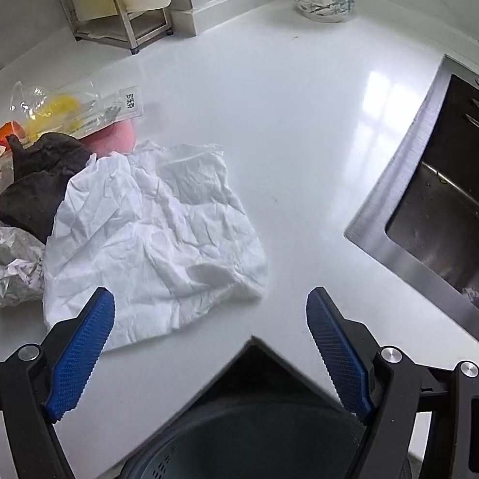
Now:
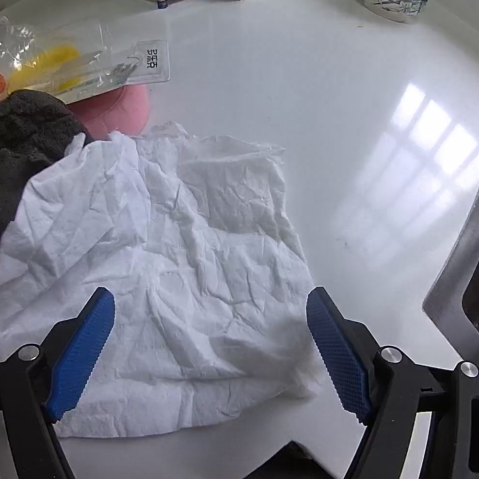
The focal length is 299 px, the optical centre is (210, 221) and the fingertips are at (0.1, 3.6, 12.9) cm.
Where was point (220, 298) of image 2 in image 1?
[190, 244]
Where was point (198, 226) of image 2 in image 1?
[173, 203]
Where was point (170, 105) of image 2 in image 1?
[149, 129]
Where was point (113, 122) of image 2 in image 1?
[110, 146]
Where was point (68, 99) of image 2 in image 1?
[78, 136]
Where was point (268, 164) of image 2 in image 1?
[213, 157]
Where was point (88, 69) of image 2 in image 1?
[88, 114]
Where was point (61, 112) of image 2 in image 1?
[76, 144]
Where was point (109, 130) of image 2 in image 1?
[109, 151]
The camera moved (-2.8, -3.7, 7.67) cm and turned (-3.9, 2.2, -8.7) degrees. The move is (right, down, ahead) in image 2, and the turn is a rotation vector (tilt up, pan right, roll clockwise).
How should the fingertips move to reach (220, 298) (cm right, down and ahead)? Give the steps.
Match in image 1: (190, 244)
Lens distortion: small
Corrected for the turn = (190, 244) rotated by (3.9, -2.2, 8.7) degrees = (177, 220)
Disparity in y = 220 − 298 = -78 px
Pixels from centre = 220 − 221 = -1 px
Depth = (focal length × move down − pixels from centre × move ahead) / disparity = (299 × (-3.7) − (-1) × 7.67) / (-78) = (-1106.3 − (-7.67)) / (-78) = -1098.63 / (-78) = 14.1 cm
Right of the camera = (x − centre x) × depth / focal length = (220 − 210) × 14.1 / 299 = 0.5 cm
Down from the camera = (y − centre y) × depth / focal length = (298 − 221) × 14.1 / 299 = 3.6 cm
Offset = (right, down, depth) − fingertips = (0.5, 3.6, 14.1) − (0.1, 3.6, 12.9) = (0.4, 0.0, 1.2) cm
If I closed now, would that point be between the fingertips? maybe
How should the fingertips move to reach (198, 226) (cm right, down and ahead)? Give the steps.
Match in image 1: (173, 203)
Lens distortion: small
Corrected for the turn = (173, 203) rotated by (3.9, -2.2, 8.7) degrees = (166, 176)
Disparity in y = 176 − 226 = -50 px
Pixels from centre = 176 − 221 = -45 px
Depth = (focal length × move down − pixels from centre × move ahead) / disparity = (299 × (-3.7) − (-45) × 7.67) / (-50) = (-1106.3 − (-345.15)) / (-50) = -761.15 / (-50) = 15.2 cm
Right of the camera = (x − centre x) × depth / focal length = (198 − 210) × 15.2 / 299 = -0.6 cm
Down from the camera = (y − centre y) × depth / focal length = (226 − 221) × 15.2 / 299 = 0.3 cm
Offset = (right, down, depth) − fingertips = (-0.6, 0.3, 15.2) − (0.1, 3.6, 12.9) = (-0.7, -3.3, 2.3) cm
If I closed now, would that point be between the fingertips? no
